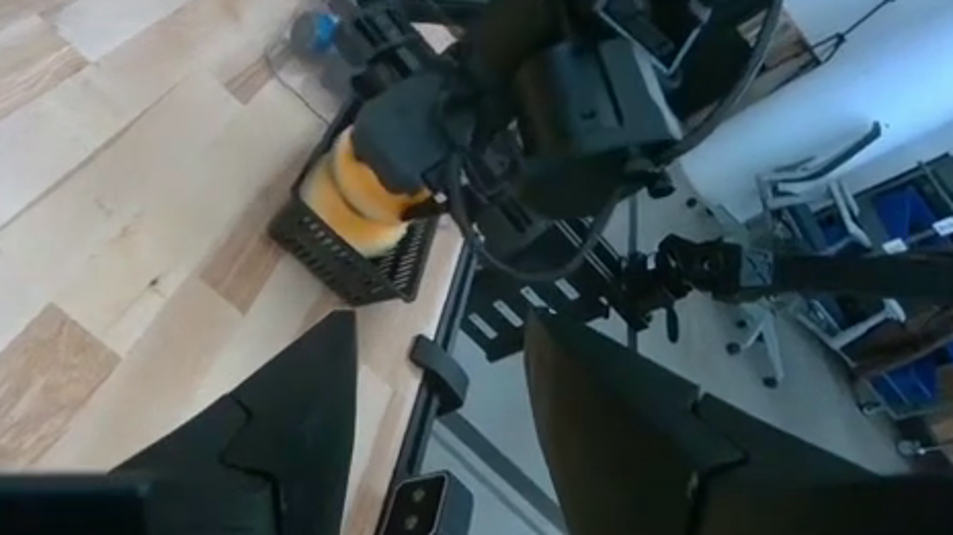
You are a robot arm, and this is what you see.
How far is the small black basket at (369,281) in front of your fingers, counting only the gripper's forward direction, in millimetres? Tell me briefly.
Still 312 mm.

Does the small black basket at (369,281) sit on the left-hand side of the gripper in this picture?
Yep.

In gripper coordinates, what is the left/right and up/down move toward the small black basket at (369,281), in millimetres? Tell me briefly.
It's 25 mm to the left and 139 mm down.

